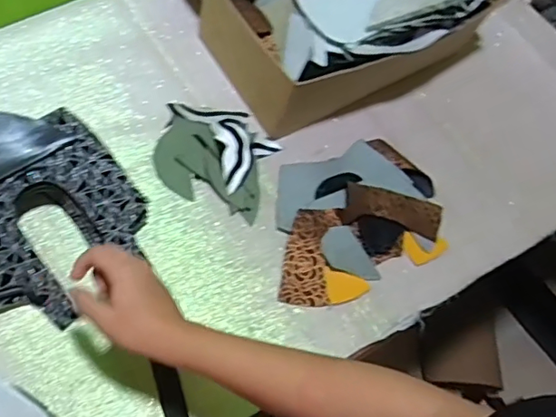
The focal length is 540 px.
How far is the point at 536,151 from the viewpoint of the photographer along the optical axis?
2.509 ft

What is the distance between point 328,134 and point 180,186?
0.205m

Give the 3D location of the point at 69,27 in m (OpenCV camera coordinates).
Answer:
(-0.288, -0.247, 0.711)

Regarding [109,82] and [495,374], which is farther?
[495,374]

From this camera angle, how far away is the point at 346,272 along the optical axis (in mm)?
639

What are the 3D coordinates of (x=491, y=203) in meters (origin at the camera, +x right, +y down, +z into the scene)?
(0.256, -0.003, 0.736)

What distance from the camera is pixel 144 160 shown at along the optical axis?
64.5cm

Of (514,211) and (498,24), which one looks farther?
(498,24)

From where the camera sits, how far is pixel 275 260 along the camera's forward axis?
2.065 ft

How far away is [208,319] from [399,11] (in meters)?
0.413

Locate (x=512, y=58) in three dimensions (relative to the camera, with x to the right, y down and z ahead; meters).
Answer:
(0.309, -0.202, 0.831)

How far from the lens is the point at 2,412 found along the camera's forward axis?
438 mm

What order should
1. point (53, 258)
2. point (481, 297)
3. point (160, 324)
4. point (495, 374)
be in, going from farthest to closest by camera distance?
point (481, 297)
point (495, 374)
point (53, 258)
point (160, 324)

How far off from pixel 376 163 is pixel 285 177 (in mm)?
114

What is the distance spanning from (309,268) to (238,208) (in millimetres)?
108

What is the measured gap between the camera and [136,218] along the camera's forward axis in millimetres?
564

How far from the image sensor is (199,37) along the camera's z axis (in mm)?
742

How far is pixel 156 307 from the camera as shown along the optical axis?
437 mm

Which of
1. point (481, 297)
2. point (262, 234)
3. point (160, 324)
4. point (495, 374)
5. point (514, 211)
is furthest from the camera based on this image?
point (481, 297)

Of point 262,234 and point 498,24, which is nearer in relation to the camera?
point 262,234

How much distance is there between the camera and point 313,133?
71.2 cm

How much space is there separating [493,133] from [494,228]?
13.7 centimetres

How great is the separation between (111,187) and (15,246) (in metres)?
0.119
